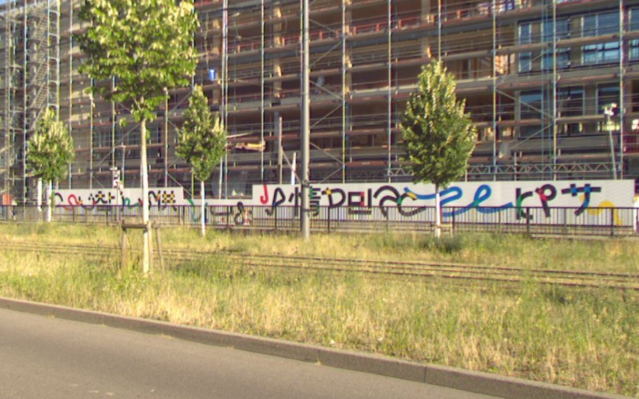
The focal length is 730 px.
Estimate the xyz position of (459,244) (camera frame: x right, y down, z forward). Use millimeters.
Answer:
(4151, 1365, 23863)

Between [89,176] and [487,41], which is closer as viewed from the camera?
[487,41]

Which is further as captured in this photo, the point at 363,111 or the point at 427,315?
the point at 363,111

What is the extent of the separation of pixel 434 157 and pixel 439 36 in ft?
77.5

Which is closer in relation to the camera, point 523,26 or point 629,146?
point 629,146

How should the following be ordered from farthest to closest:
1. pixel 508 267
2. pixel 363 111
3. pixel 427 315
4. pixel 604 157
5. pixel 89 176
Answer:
pixel 89 176
pixel 363 111
pixel 604 157
pixel 508 267
pixel 427 315

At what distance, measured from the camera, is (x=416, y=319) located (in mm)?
8930

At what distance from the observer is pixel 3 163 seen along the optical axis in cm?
6672

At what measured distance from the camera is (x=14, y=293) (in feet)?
32.9

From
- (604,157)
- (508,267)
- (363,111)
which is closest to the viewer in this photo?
(508,267)

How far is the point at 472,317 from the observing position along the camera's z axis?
887 cm

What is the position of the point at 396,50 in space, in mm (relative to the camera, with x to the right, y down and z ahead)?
(4904, -9685, 50680)

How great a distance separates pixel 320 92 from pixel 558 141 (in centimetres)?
1613

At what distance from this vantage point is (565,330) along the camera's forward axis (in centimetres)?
854

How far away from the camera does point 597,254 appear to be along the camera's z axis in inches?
877

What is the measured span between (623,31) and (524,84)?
532cm

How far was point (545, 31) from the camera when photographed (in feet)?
138

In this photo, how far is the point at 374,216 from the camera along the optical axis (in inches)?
1623

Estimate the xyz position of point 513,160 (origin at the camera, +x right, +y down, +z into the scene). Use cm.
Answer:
(1040, -213, 4337)

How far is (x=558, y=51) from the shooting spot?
43.3m

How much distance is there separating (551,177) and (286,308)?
37.3 metres

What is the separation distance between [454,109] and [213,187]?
1243 inches

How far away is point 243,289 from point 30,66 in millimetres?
57942
